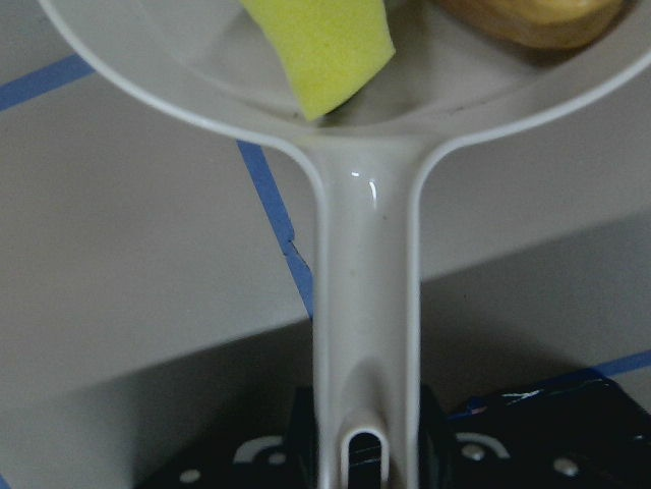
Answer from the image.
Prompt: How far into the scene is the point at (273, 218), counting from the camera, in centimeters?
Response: 23cm

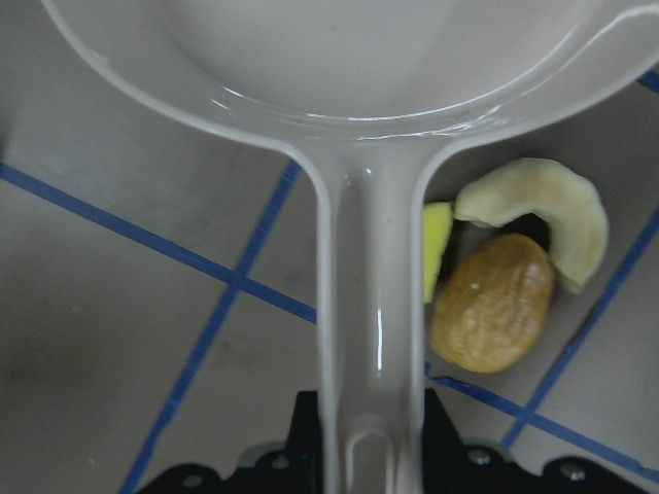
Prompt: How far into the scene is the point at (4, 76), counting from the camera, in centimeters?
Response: 29cm

